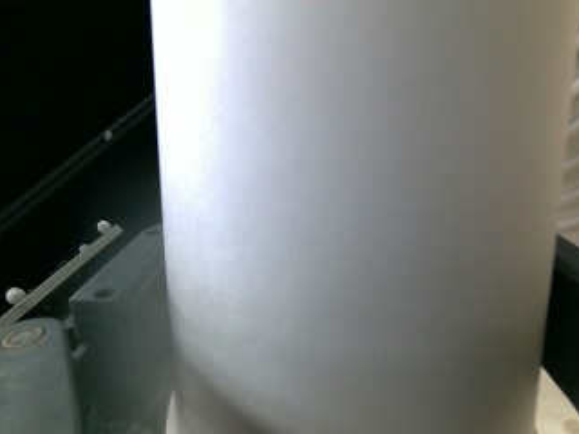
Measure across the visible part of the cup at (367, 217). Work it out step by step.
True size ≈ 6.4 cm
Opposite edges: (163, 217), (556, 217)
Size in the image = 556 − 163 = 393 px
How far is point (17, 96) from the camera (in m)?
1.029
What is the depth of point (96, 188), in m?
1.123
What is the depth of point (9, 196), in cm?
101.5
